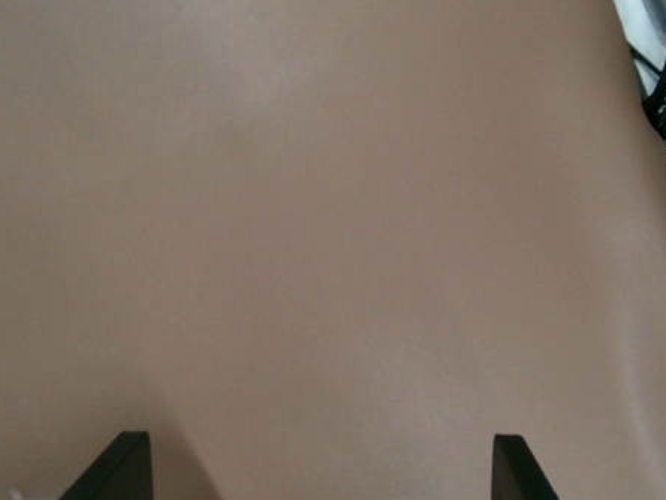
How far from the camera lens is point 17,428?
1.442 feet

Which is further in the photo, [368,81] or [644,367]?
[644,367]

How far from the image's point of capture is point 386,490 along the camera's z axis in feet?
1.53

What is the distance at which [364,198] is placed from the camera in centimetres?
45.4

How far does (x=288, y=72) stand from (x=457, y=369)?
27.0 centimetres

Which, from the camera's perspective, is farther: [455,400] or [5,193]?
[455,400]

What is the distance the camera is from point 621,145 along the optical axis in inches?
18.59

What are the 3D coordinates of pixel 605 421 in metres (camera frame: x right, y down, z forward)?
(0.232, 0.146, 0.482)

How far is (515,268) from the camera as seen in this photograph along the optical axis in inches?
18.43

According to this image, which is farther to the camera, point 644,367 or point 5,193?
point 644,367

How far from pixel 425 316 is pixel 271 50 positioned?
23.9 cm

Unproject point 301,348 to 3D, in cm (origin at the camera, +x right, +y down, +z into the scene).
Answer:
(-2.4, 7.6, 45.5)

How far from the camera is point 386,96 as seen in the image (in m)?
0.45

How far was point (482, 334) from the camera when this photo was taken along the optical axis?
0.47m

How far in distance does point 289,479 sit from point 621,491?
0.935 ft

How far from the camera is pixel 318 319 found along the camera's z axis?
45.6 centimetres

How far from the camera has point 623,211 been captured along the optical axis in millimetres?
475

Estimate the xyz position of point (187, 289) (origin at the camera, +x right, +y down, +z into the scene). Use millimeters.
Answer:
(-110, 30, 446)

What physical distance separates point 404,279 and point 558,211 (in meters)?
0.14

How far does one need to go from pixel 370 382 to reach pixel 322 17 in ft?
0.94

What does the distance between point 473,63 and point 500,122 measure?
51mm
